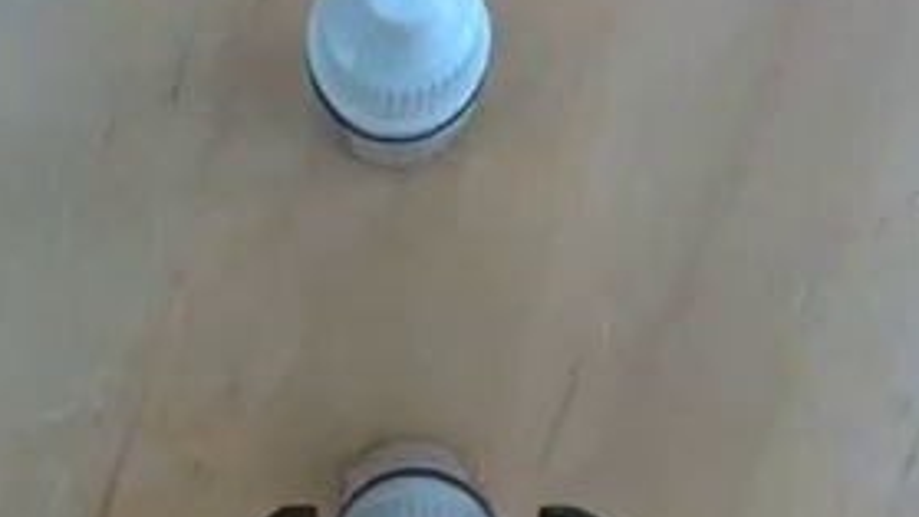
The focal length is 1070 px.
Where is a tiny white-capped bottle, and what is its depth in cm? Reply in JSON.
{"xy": [400, 21], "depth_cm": 9.2}
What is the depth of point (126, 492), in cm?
13.8
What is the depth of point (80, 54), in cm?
13.3
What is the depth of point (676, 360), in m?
0.134
